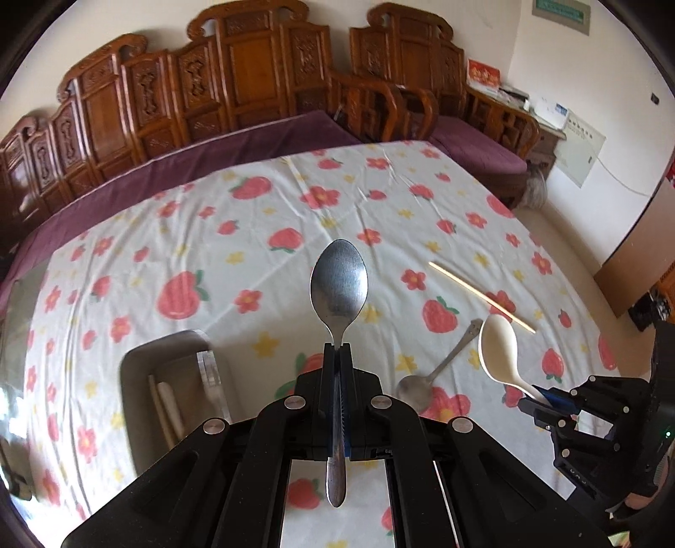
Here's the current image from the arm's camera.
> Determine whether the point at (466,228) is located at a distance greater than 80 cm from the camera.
No
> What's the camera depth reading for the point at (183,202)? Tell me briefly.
The camera is 42.4 cm from the point at (183,202).
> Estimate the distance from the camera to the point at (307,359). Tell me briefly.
The depth is 27.1 cm.
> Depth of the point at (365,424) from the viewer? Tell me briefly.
It's about 7.3 cm away.
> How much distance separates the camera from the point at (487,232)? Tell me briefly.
40.2 cm, roughly.
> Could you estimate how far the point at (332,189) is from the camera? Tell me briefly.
Maybe 44.4 cm.
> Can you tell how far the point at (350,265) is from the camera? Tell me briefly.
Around 13.0 cm.
